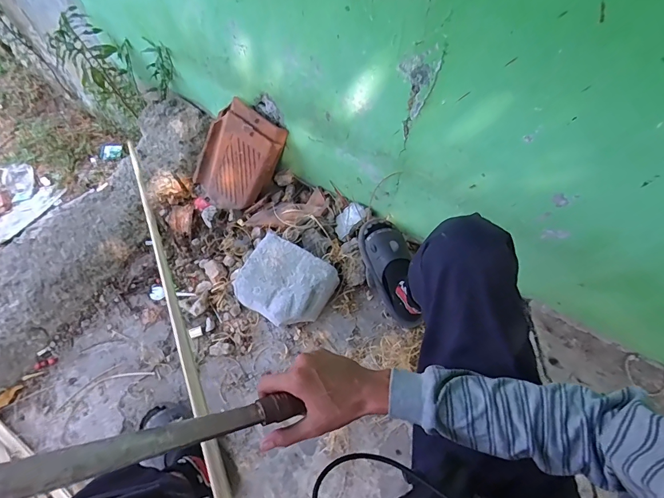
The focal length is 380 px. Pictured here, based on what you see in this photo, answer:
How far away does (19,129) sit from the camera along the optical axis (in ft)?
7.16

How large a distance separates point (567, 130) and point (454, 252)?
297 millimetres

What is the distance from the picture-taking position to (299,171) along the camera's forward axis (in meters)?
1.19

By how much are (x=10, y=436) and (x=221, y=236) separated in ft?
2.32

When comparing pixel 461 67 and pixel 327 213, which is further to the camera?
pixel 327 213

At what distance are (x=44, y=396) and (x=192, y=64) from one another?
38.93 inches

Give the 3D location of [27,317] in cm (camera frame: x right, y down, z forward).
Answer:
(-82.5, 18.8, 102.9)

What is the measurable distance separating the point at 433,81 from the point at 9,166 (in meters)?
2.37

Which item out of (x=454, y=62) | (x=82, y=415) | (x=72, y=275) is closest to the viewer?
(x=454, y=62)

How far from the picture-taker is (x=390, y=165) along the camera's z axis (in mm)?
904

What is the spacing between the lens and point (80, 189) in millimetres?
1817

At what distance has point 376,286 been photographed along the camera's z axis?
39.54 inches

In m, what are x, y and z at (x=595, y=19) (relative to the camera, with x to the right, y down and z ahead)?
(0.328, -0.286, 0.476)

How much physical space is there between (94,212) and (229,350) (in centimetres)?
61.6

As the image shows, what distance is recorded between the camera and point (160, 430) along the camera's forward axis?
37.8 cm

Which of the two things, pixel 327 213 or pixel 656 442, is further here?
pixel 327 213

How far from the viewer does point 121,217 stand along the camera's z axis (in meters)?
1.16

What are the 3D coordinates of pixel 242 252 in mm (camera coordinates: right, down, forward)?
(-260, 10, 1110)

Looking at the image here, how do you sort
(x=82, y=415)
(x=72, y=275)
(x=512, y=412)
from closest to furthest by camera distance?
(x=512, y=412)
(x=82, y=415)
(x=72, y=275)

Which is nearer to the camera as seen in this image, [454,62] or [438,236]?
[438,236]

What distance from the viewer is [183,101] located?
1.28 m

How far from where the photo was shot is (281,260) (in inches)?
39.87

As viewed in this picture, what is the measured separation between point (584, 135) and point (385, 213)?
0.56m
